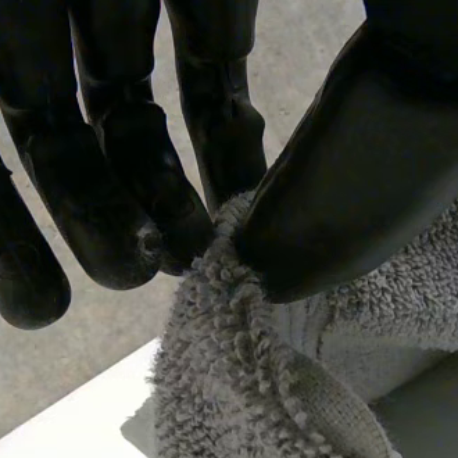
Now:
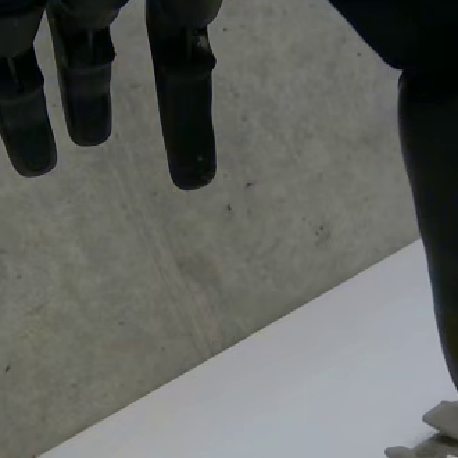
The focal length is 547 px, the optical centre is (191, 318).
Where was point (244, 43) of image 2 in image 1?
out of view
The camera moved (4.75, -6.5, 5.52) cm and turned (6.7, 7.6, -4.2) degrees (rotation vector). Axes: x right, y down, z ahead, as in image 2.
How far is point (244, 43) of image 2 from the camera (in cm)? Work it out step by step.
Same point in image 1: out of view, so can't triangulate
Estimated depth ≈ 64.3 cm
